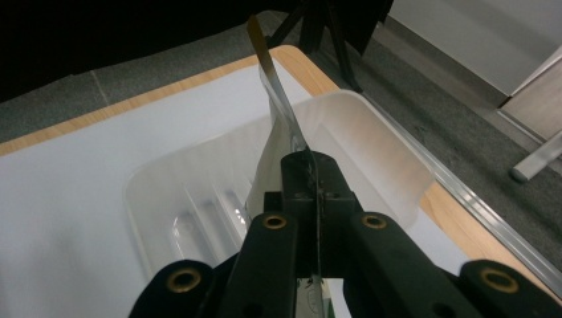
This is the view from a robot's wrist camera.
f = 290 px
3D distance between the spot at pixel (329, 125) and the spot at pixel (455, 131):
1.22m
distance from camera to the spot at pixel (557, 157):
1.23m
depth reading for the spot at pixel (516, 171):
1.15m
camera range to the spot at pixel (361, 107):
0.29m
